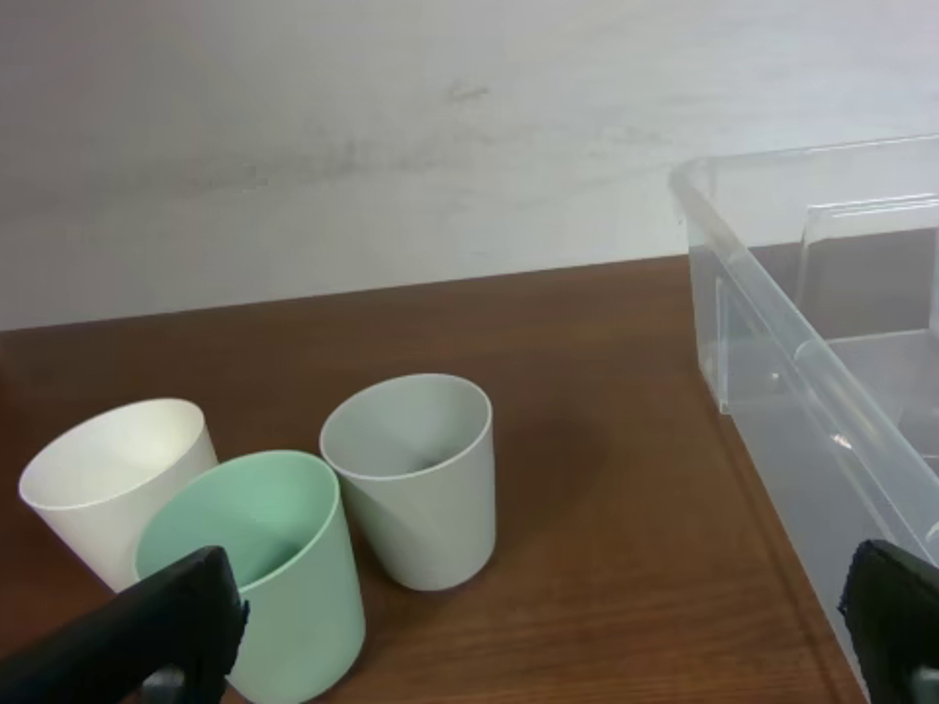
If this photo were rotated 90 degrees clockwise, would the pale green cup end up nearer the bottom or top? Return JSON. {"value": "top"}
A hand reaching in from which edge of the photo is more likely to knock the pale green cup, left or right? Return JSON. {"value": "left"}
